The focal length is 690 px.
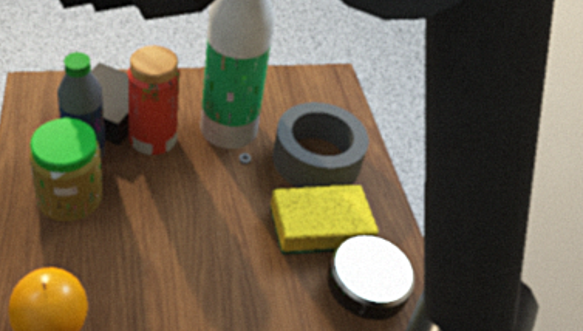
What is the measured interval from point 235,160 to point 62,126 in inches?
9.13

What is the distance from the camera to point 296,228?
2.547 feet

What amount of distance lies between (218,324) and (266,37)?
312 mm

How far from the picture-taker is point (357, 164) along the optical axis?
2.780 ft

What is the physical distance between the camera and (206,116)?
0.863 m

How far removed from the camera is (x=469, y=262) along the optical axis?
48.1 centimetres

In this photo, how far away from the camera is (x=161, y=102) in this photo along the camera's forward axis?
788 millimetres

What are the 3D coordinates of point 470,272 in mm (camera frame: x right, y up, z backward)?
(114, -68, -488)

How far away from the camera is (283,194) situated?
2.643 ft

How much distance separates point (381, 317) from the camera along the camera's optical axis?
0.748 metres

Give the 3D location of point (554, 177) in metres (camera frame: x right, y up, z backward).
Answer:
(0.352, -0.011, -1.019)

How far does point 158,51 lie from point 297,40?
1.504m

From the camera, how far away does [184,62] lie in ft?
6.893
